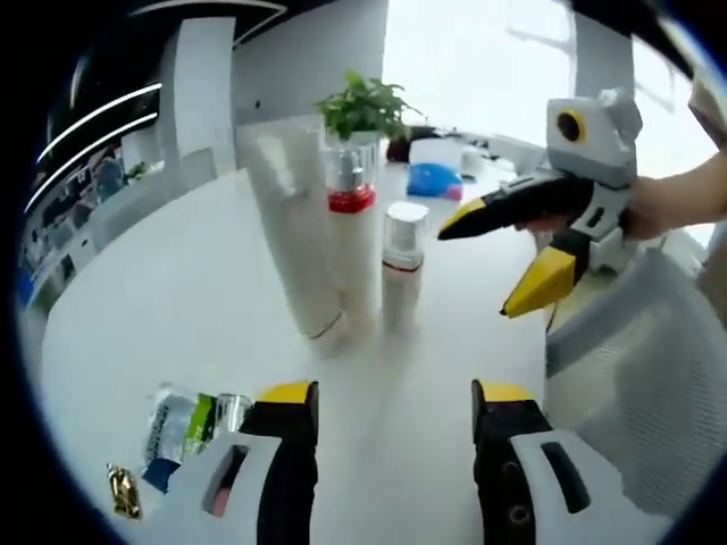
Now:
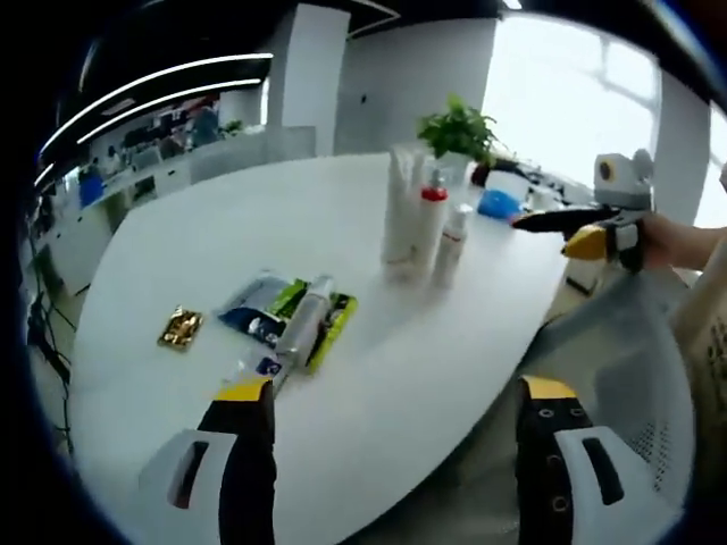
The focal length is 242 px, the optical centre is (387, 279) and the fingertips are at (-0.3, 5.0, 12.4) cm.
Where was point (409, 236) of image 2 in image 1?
[331, 281]
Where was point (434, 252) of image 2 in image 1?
[376, 288]
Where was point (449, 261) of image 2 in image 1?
[405, 299]
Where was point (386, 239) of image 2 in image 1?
[293, 301]
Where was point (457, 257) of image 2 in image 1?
[416, 292]
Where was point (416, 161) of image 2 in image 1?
[298, 149]
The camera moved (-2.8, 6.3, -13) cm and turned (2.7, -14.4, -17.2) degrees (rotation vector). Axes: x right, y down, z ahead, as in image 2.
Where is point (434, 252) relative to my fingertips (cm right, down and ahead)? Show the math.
In image 1: (376, 288)
Lens distortion: small
Corrected for the turn = (376, 288) rotated by (-2.7, 14.4, 17.2) degrees = (433, 305)
Parallax in y = 305 - 252 = 53 px
Pixels from centre = 305 - 279 = 26 px
Depth = (focal length * move down - pixels from centre * move ahead) / parallax = (242 * 6.3 - 26 * (-13)) / 53 = (1524.6 - (-338)) / 53 = 1862.6 / 53 = 35.1 cm
Right of the camera ~ 7.0 cm
Down from the camera ~ -4.0 cm
From the fingertips = (right, down, depth) - fingertips = (7.0, -4.0, 35.1) - (-0.3, 5.0, 12.4) = (7.3, -9.0, 22.7) cm
If I closed now, would that point be between the fingertips? no
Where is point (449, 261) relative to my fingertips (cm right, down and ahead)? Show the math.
In image 1: (405, 299)
Lens distortion: small
Corrected for the turn = (405, 299) rotated by (-2.7, 14.4, 17.2) degrees = (459, 326)
Parallax in y = 326 - 261 = 65 px
Pixels from centre = 326 - 279 = 47 px
Depth = (focal length * move down - pixels from centre * move ahead) / parallax = (242 * 6.3 - 47 * (-13)) / 65 = (1524.6 - (-611)) / 65 = 2135.6 / 65 = 32.9 cm
Right of the camera ~ 8.7 cm
Down from the camera ~ -2.5 cm
From the fingertips = (right, down, depth) - fingertips = (8.7, -2.5, 32.9) - (-0.3, 5.0, 12.4) = (9.0, -7.5, 20.5) cm
If I closed now, would that point be between the fingertips? no
